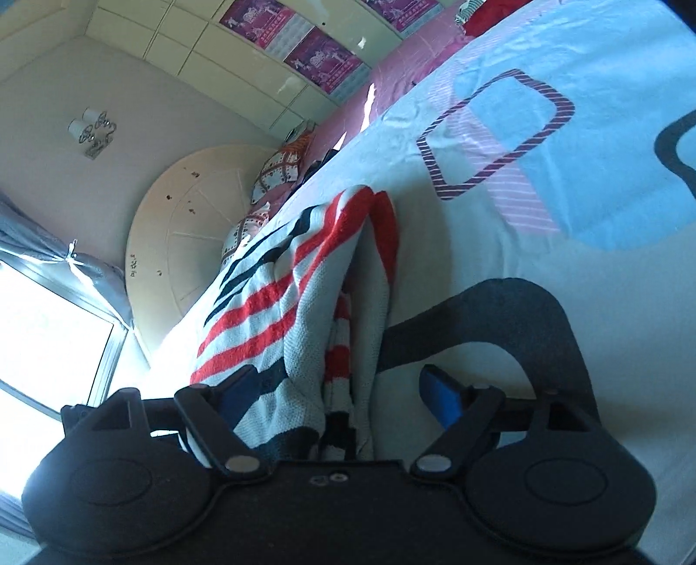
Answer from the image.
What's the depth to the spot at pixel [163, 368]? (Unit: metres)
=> Its depth is about 0.80 m.
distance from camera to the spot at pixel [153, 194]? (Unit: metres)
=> 1.51 m, roughly.
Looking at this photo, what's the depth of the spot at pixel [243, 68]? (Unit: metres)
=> I'd estimate 1.96 m.
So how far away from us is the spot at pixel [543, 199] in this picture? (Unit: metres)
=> Depth: 0.13 m.
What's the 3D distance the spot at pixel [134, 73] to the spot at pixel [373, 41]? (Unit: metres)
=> Around 1.83 m, point to point.
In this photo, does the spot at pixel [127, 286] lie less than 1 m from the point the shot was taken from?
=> No
